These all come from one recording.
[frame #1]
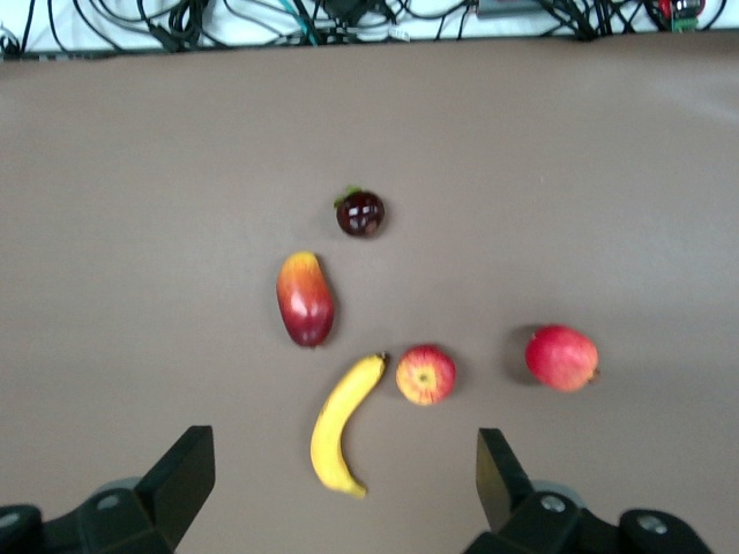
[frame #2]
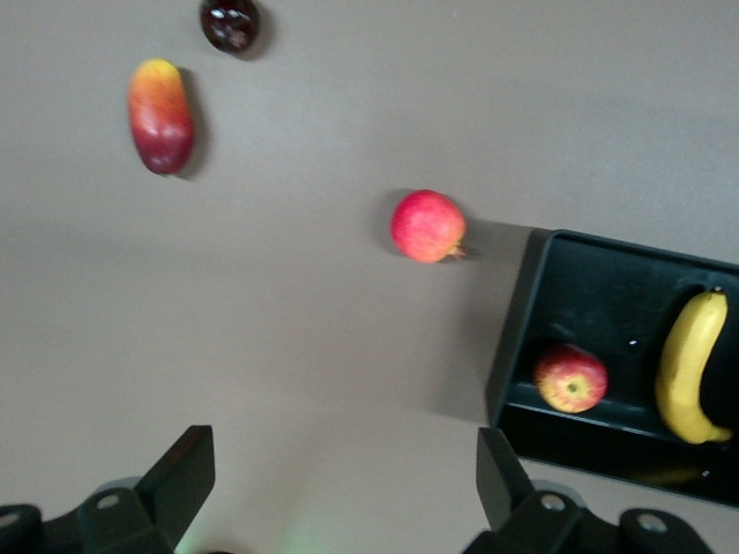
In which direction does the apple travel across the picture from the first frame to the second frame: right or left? Right
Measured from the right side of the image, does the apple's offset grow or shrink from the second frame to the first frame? Grow
